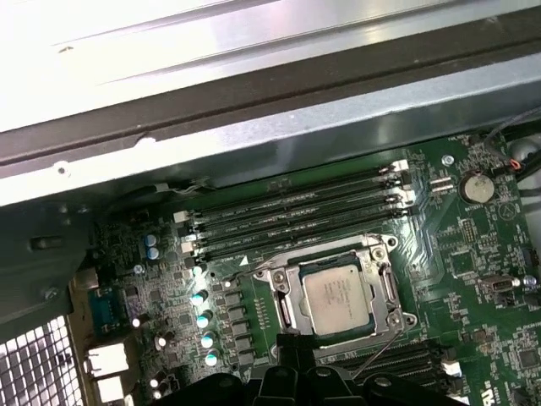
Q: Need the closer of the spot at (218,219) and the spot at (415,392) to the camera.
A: That would be the spot at (415,392).
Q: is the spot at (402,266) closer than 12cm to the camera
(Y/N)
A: N
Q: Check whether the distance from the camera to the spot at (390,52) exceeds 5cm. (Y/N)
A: Y
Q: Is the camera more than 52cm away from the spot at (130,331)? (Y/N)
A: N
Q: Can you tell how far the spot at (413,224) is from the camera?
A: Roughly 23.3cm from the viewpoint.
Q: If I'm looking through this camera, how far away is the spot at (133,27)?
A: Its depth is about 25.7cm.
